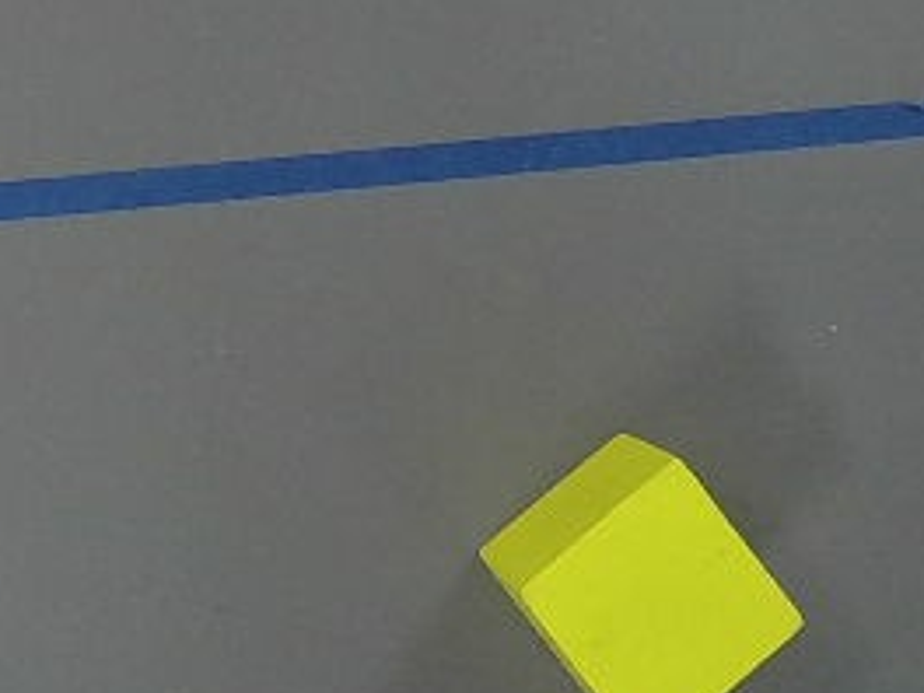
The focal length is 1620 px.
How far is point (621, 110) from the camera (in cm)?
43.5
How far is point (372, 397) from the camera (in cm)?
42.4
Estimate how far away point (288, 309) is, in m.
0.423
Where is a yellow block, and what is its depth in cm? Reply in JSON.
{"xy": [624, 565], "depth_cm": 37.6}
